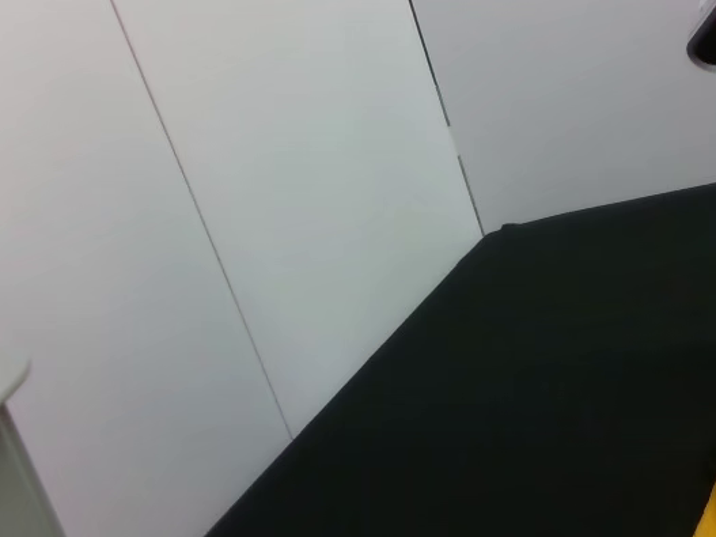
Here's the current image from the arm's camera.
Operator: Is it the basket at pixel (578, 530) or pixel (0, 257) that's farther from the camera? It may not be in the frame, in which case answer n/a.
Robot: n/a
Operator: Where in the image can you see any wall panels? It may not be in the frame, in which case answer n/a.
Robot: (281, 150)
